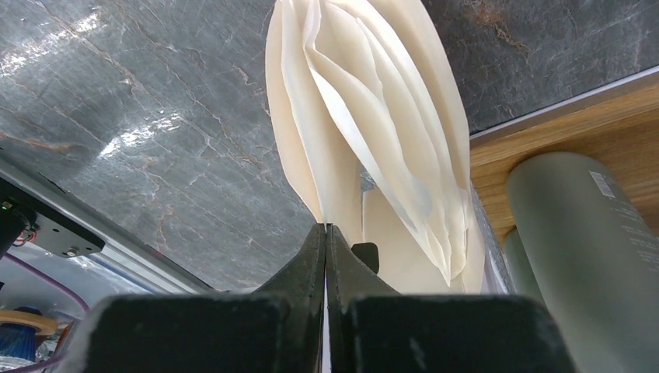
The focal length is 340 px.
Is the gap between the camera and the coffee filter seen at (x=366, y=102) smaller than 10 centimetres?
No.
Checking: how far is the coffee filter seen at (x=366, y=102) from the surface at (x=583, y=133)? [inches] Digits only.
6.6
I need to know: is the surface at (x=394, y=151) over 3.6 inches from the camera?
Yes.
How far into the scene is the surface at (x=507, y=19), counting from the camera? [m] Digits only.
0.175
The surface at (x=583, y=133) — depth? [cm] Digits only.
21.7
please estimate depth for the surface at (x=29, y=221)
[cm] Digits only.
34.5
